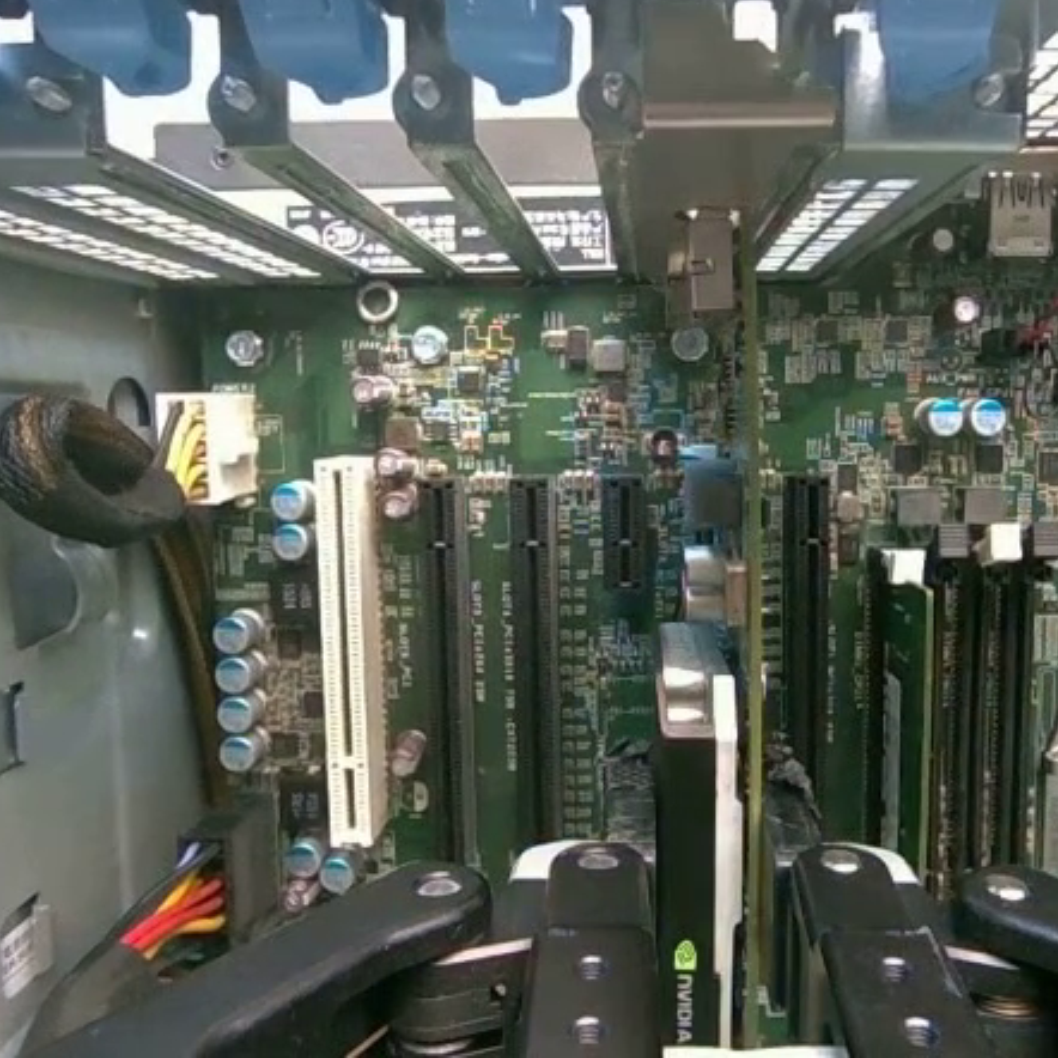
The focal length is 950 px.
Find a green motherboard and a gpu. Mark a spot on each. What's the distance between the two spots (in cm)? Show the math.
Green motherboard: pixel (491, 388), depth ≈ 21.3 cm
Gpu: pixel (697, 829), depth ≈ 12.6 cm
Gap across the image ≈ 8.1 cm
Depth gap = 21.3 - 12.6 = 8.7 cm
Straight-line distance = √(gap across the image² + depth gap²) = √(8.1² + 8.7²) = 11.9 cm
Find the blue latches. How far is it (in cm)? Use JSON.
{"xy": [300, 8], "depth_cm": 8.8}
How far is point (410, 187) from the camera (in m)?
0.133
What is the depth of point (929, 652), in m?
0.188
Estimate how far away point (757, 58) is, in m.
0.101
